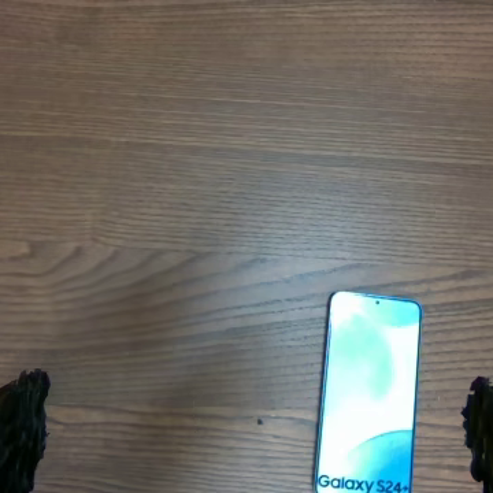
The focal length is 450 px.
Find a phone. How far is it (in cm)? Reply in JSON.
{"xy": [374, 322], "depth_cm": 35.4}
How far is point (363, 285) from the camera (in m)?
0.367
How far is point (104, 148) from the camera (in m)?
0.365
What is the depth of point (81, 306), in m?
0.344
